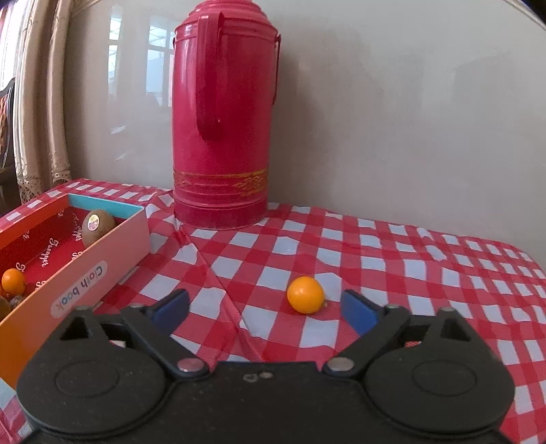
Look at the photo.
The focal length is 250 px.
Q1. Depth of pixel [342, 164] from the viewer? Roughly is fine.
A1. Approximately 42 cm.

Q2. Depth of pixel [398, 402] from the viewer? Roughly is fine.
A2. Approximately 4 cm.

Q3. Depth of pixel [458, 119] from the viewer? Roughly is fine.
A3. Approximately 32 cm.

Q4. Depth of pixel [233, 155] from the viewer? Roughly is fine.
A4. Approximately 32 cm.

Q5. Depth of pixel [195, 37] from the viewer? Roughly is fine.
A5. Approximately 24 cm.

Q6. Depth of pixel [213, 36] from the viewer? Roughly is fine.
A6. Approximately 21 cm.

